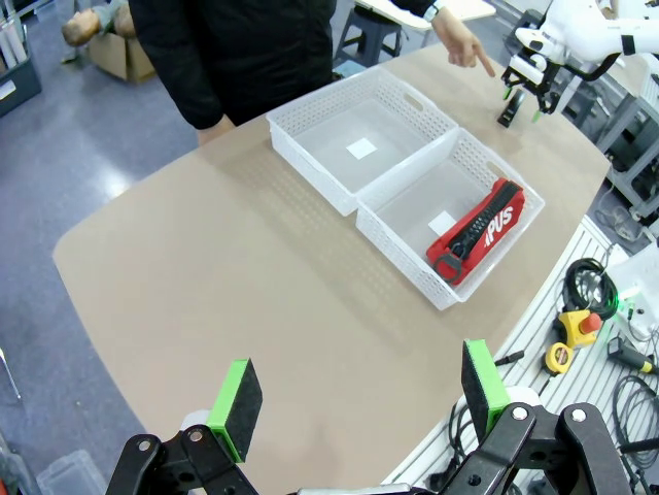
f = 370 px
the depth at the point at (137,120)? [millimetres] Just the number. 1834
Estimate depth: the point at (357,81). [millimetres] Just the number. 684
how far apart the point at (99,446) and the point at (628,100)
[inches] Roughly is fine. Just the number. 149
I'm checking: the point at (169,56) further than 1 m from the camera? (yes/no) no
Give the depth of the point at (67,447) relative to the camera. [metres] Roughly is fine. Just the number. 1.05
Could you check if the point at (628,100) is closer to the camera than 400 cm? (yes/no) yes
